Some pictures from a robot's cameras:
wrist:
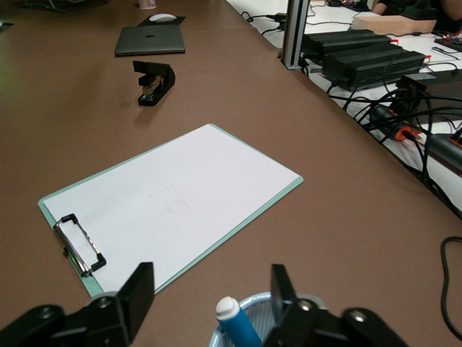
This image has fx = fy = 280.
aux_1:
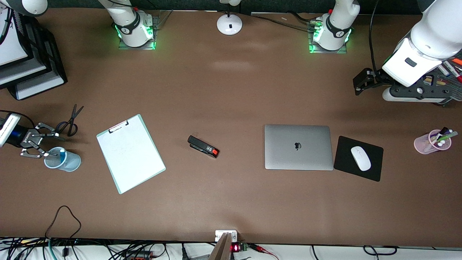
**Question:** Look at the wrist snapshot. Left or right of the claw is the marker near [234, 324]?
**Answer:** right

